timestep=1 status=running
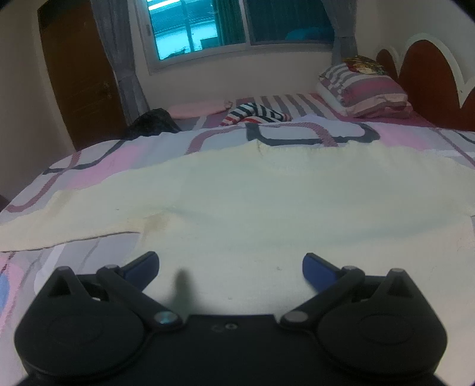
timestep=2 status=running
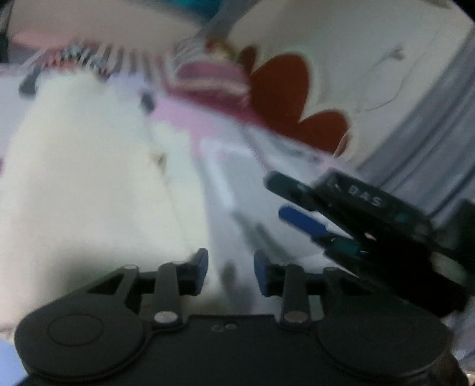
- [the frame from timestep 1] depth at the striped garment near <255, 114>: 83.8 cm
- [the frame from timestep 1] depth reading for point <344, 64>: 121.6 cm
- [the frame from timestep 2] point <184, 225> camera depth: 22.0 cm
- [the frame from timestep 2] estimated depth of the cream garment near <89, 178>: 18.5 cm
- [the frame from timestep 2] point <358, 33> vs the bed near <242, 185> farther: point <358, 33>
